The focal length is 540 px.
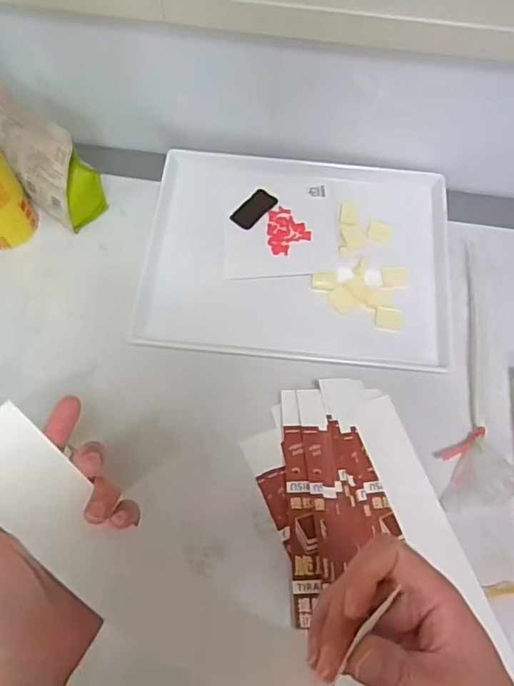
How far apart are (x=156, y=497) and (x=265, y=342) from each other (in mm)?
244

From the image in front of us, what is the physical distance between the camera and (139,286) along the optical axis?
726mm

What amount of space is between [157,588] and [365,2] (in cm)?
79.5

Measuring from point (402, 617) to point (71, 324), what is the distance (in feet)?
1.837

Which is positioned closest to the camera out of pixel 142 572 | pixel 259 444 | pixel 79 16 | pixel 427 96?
pixel 142 572

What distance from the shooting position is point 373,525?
0.602 m

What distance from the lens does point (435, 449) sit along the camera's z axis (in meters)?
0.660

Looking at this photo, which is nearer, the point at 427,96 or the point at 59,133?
the point at 59,133

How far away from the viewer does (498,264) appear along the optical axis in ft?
2.486

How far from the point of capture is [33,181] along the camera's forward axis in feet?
2.422

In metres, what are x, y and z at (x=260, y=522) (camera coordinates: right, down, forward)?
(0.005, 0.207, 0.619)

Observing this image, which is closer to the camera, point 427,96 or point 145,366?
point 145,366

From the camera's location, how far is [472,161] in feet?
2.788

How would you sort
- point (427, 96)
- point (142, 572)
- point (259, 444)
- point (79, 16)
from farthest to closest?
point (427, 96)
point (79, 16)
point (259, 444)
point (142, 572)

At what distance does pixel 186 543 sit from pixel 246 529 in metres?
0.070

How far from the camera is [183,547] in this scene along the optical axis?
0.606m

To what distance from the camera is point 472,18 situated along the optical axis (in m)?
0.712

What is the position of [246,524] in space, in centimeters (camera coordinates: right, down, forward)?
(-1.2, 20.9, 61.9)

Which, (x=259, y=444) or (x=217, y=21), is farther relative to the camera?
(x=217, y=21)

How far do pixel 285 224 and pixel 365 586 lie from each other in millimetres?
583

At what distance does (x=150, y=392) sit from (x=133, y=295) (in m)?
0.139

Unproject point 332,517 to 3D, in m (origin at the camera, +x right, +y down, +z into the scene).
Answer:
(0.085, 0.195, 0.602)
